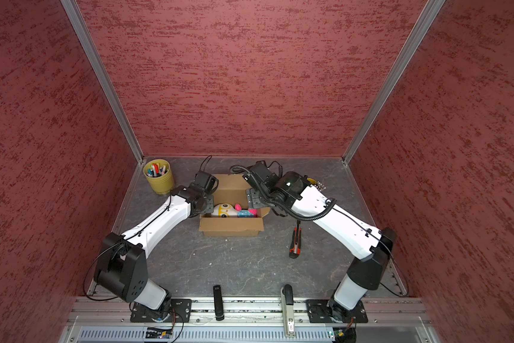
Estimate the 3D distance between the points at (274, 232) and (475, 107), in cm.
74.7
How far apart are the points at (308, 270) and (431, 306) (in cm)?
40.5
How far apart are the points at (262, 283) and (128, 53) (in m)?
1.021
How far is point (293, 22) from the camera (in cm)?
74.7
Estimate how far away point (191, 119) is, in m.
1.062
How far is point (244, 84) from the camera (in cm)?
92.1
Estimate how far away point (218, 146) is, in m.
1.203
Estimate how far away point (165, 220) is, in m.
0.519
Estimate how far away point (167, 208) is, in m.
0.547
